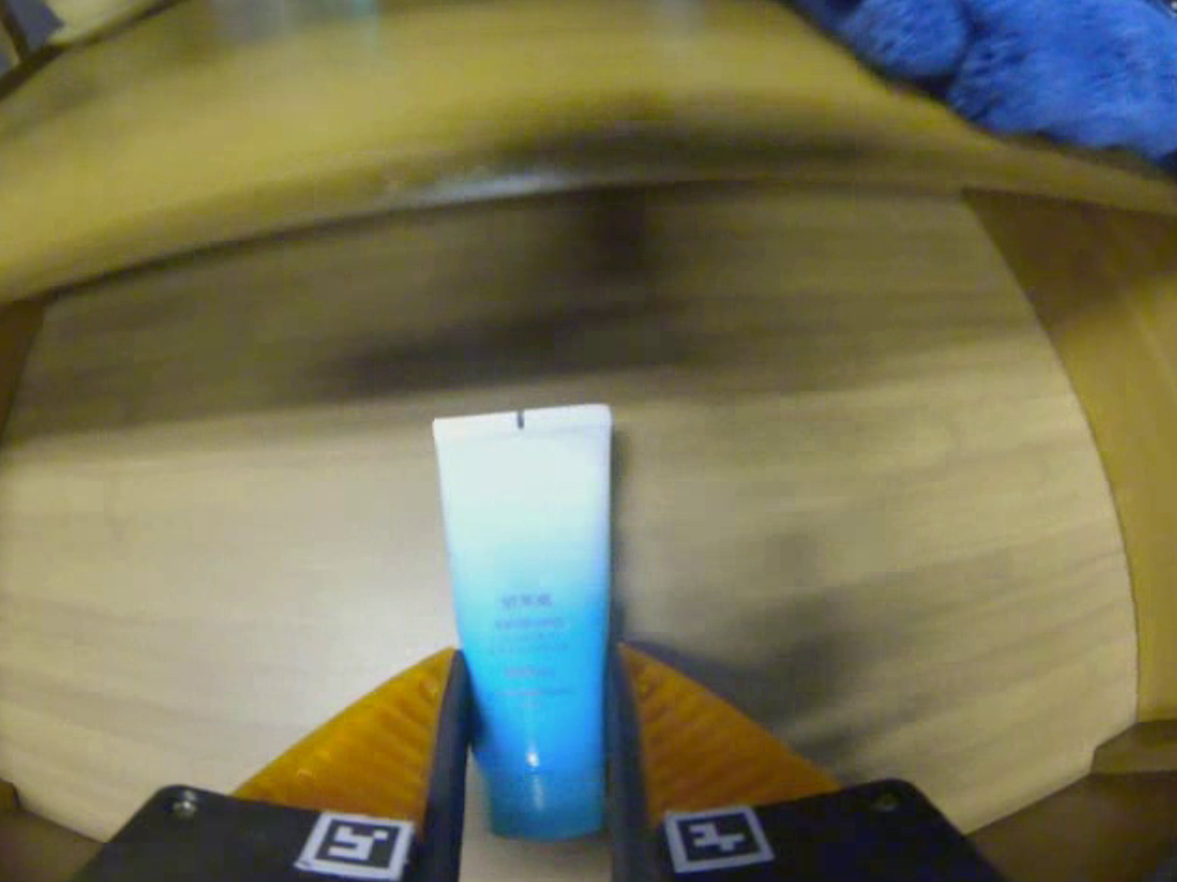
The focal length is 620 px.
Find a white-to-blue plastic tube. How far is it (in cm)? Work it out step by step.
Position in the image: (527, 597)
Edge pixels: (457, 634), (611, 619)
Apparent size = sqrt((611 - 457)^2 + (634 - 619)^2) = 155 px
Physical size: about 3.4 cm
Distance from the camera = focal length * physical size / apparent size = 620 * 3.4 / 155 = 13.6 cm
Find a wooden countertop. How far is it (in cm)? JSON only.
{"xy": [450, 108], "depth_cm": 10.5}
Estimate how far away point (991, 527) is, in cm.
16.2
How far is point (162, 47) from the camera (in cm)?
16.5
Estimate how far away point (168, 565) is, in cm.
17.5
